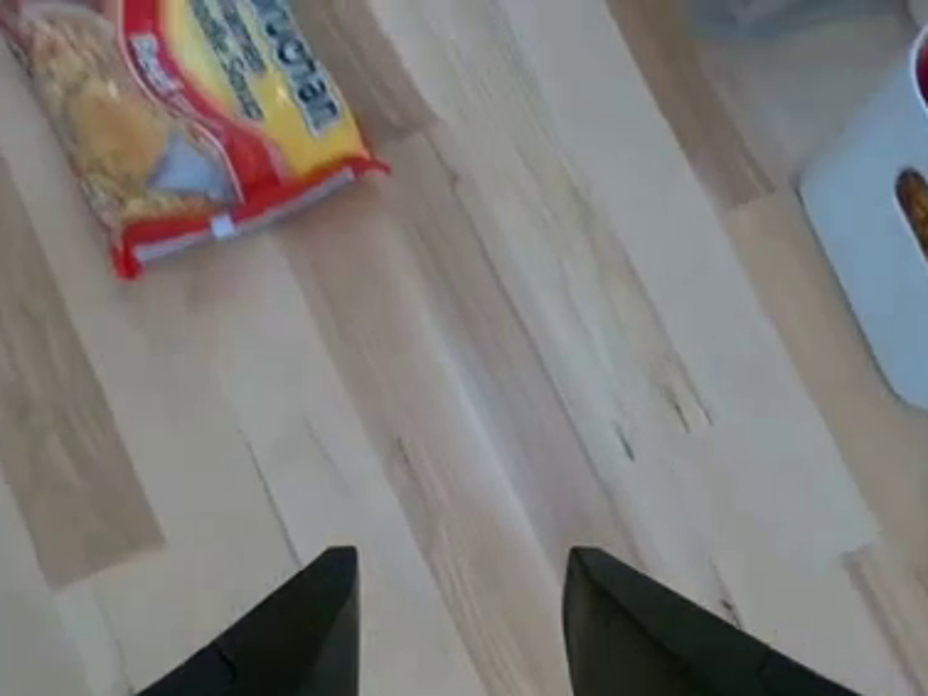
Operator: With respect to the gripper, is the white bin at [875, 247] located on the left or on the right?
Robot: right
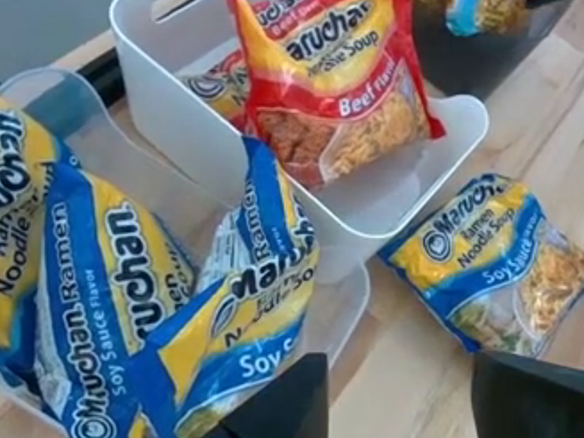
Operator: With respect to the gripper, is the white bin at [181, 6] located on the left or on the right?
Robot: left
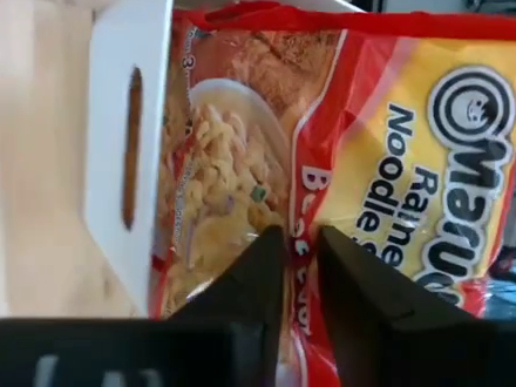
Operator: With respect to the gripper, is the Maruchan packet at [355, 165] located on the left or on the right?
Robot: right
